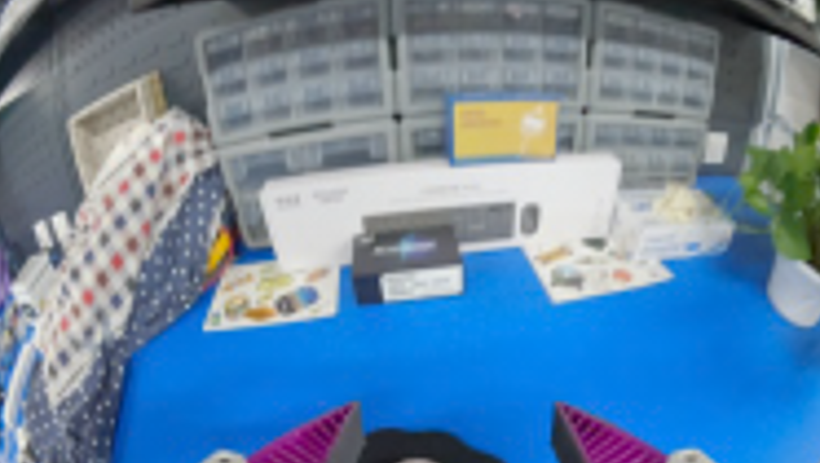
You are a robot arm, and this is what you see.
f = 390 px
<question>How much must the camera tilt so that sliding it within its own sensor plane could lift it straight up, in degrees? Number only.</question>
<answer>32</answer>
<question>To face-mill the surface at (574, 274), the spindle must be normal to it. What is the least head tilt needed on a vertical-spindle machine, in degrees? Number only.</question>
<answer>0</answer>
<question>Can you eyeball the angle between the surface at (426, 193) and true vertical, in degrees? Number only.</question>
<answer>4</answer>
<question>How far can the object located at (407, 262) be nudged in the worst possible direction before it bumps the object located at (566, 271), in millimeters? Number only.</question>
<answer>114</answer>
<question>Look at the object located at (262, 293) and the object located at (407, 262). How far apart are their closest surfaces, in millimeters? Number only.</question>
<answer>35</answer>
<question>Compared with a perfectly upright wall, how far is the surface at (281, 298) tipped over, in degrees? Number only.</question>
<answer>88</answer>
